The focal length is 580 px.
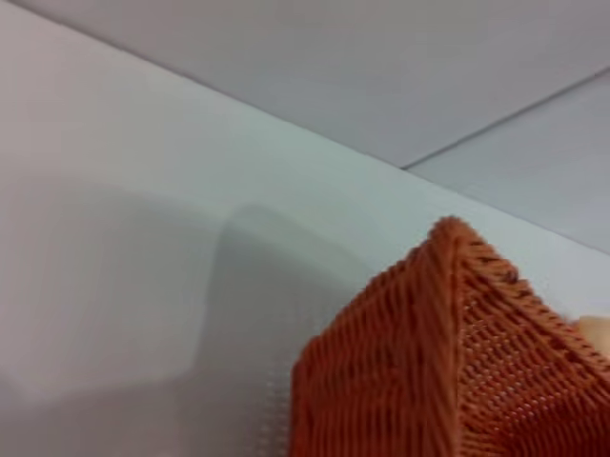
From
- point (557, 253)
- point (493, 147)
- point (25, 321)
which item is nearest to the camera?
point (25, 321)

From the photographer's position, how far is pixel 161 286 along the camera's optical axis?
267mm

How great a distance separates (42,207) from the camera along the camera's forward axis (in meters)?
0.24

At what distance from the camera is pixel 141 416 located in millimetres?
239

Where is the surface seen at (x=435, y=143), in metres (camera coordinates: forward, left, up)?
(0.425, -0.100, 0.064)

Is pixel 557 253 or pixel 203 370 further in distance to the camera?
pixel 557 253

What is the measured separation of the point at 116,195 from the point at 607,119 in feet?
1.12

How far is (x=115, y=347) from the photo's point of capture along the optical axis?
9.51 inches

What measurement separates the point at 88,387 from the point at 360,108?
235mm

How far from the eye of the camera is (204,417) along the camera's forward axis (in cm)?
25.9

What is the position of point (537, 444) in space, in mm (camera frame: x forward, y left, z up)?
(368, -150, -134)

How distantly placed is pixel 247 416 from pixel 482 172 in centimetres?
29.9

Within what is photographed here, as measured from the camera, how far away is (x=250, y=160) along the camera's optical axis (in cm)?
33.8

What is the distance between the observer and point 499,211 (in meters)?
0.56

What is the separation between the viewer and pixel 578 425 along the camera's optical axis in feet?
1.15

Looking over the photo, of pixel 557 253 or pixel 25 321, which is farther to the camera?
pixel 557 253

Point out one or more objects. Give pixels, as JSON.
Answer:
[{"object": "orange basket", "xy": [447, 371]}]

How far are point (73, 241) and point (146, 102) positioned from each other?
0.09m
